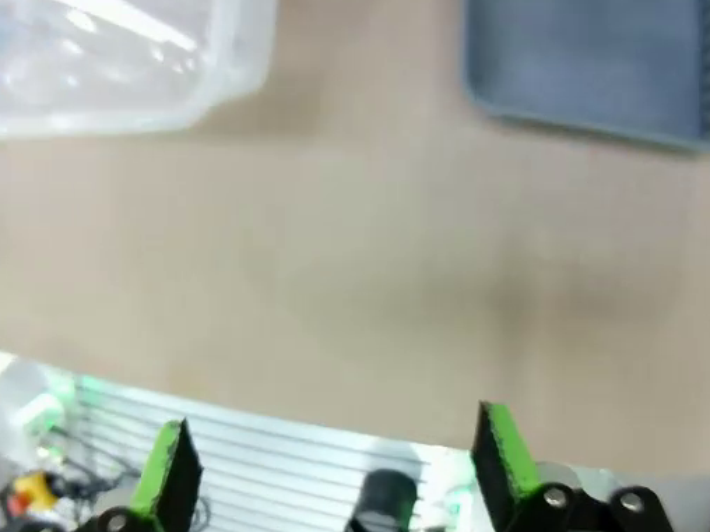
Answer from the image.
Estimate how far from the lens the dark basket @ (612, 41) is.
Its depth is about 36 cm.
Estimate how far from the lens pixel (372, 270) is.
Its depth is about 45 cm.
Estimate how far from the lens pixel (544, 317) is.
Its depth is about 42 cm.
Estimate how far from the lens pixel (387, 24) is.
Its depth is about 40 cm.
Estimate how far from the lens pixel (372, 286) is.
Its depth is about 45 cm.
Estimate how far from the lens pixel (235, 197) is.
Its depth is about 46 cm.
